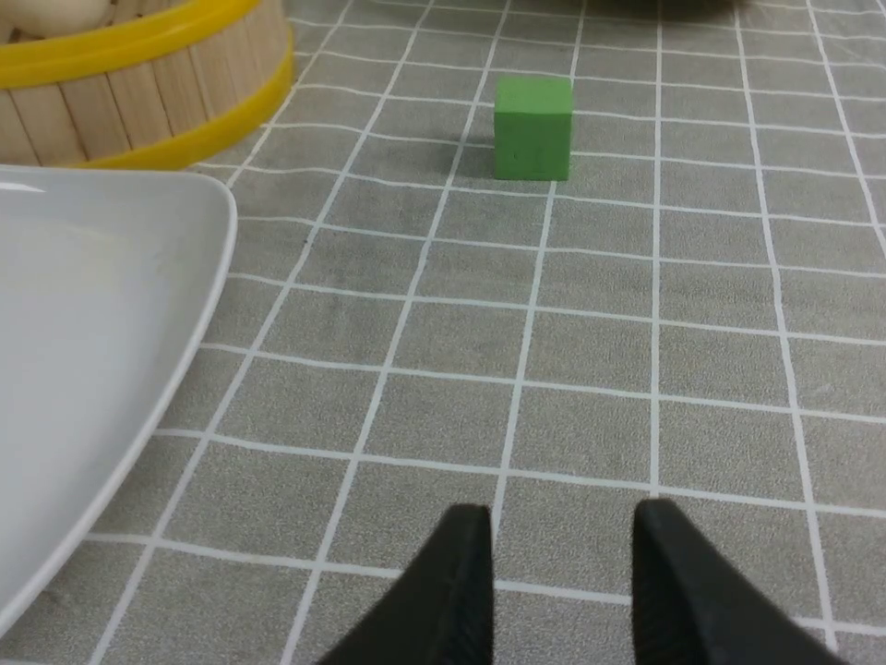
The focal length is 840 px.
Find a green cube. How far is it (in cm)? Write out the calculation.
Location: (535, 102)
Opposite edges: (532, 180), (534, 77)
Span in pixels = sqrt((534 - 532)**2 + (180 - 77)**2) = 103 px
Actual span ~ 4.3 cm
Distance from the camera = focal length * actual span / span in pixels = 840 * 4.3 / 103 = 35.1 cm
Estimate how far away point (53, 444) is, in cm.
24.9
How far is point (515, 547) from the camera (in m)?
0.23
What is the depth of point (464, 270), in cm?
31.9
